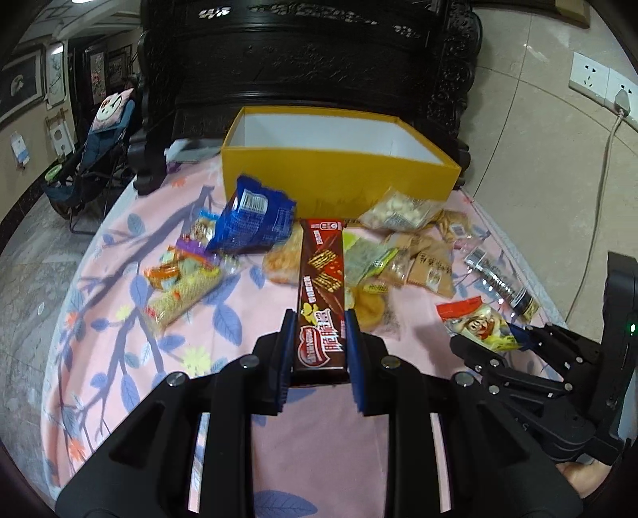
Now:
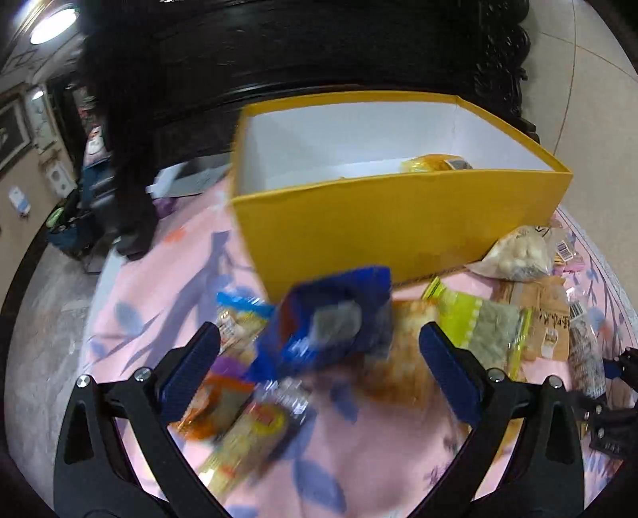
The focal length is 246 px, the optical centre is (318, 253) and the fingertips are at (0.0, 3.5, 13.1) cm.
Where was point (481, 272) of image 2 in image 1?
[369, 225]
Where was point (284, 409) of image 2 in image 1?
[220, 268]
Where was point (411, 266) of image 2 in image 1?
[314, 207]
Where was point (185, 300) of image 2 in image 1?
[177, 217]
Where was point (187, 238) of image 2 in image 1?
[186, 185]
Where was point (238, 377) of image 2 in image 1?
[199, 251]
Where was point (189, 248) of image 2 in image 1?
[186, 190]
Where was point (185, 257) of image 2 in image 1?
[182, 195]
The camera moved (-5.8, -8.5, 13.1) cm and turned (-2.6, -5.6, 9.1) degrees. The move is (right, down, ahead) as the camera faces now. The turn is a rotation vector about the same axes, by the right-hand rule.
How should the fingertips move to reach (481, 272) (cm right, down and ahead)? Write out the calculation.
Match in image 1: (369, 225)
Lens distortion: too large to triangulate
Depth ≈ 19.3 cm
Right of the camera ≈ 15.3 cm
Down from the camera ≈ 1.8 cm
Offset = (right, down, depth) − fingertips = (15.3, 1.8, 19.3) − (0.0, 3.5, 13.1) = (15.3, -1.7, 6.2) cm
Would closing now pinch that exact spot? no
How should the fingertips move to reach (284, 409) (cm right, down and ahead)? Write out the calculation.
Match in image 1: (220, 268)
Lens distortion: too large to triangulate
Depth ≈ 14.2 cm
Right of the camera ≈ -2.4 cm
Down from the camera ≈ 10.7 cm
Offset = (right, down, depth) − fingertips = (-2.4, 10.7, 14.2) − (0.0, 3.5, 13.1) = (-2.4, 7.2, 1.1) cm
Would closing now pinch that exact spot? no
